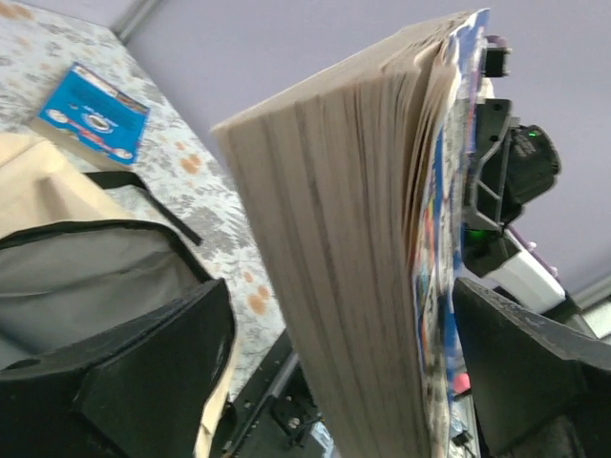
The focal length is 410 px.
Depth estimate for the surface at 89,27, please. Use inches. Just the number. 33.3
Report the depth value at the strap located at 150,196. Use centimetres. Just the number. 66.4
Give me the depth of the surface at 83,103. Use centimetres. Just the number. 64.3
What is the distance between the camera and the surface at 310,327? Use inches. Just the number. 3.5
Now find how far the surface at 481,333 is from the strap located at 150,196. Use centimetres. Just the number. 62.9
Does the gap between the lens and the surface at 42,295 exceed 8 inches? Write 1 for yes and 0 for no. 1
